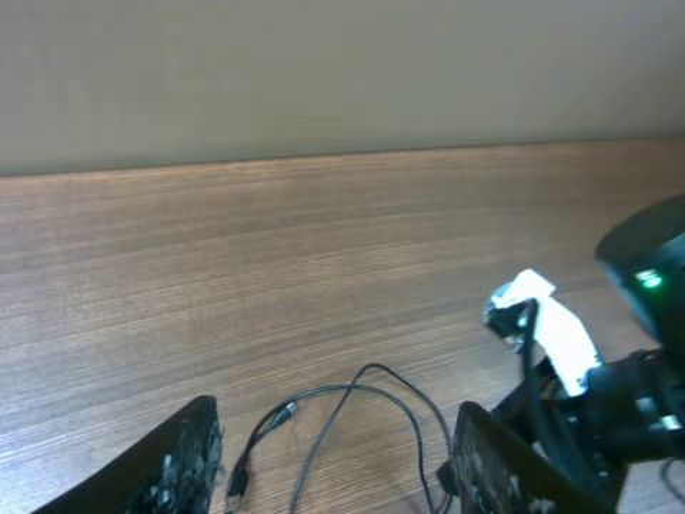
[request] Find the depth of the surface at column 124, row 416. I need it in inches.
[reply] 15.1 inches.
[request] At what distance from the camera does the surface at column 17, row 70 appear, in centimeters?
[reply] 38.7 centimeters.
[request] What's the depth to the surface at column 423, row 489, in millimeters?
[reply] 412 millimeters.
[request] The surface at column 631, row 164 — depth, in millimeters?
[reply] 728 millimeters.
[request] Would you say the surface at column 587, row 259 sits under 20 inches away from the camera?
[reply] No.
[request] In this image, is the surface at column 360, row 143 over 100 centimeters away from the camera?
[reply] No.
